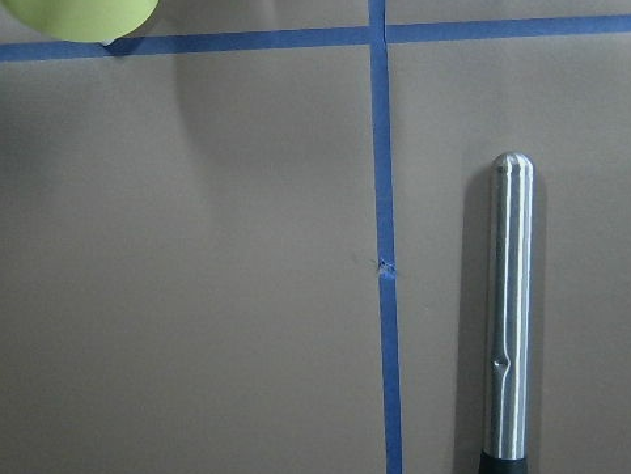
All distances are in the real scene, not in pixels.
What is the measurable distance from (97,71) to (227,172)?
92 millimetres

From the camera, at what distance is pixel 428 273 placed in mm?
358

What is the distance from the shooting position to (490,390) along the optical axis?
13.99 inches

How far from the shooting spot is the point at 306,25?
1.122 feet

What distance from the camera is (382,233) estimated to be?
35.5 centimetres

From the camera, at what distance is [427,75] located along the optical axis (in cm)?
34.6

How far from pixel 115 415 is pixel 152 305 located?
7.1 cm

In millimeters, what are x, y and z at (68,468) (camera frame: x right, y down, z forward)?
(-148, 139, 367)

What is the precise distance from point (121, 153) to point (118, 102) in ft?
0.094

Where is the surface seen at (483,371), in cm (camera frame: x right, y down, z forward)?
(10.0, 8.0, 36.4)

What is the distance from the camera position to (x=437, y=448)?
0.369 m

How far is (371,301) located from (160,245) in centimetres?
12.7

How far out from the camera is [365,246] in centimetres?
35.6

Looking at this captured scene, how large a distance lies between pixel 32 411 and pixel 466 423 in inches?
10.23

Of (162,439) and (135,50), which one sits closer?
(135,50)

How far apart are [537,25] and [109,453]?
35.4 cm

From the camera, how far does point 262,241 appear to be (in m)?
0.354

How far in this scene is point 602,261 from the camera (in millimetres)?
359

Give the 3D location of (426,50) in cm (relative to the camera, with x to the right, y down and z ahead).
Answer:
(6.3, -10.6, 34.5)
